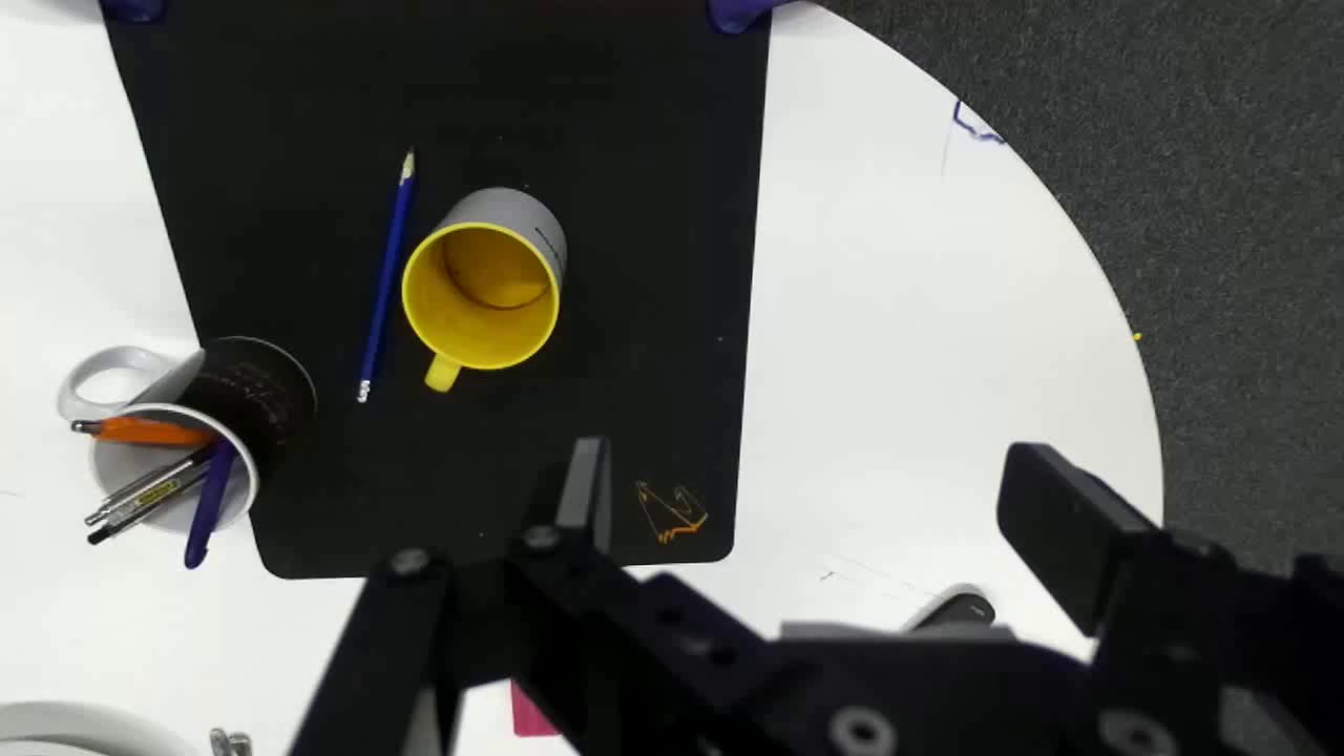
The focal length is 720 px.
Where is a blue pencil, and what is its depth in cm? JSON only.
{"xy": [407, 166], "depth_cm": 44.0}
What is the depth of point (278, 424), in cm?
44.9
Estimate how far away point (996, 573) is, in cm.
62.0
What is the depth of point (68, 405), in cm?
40.7
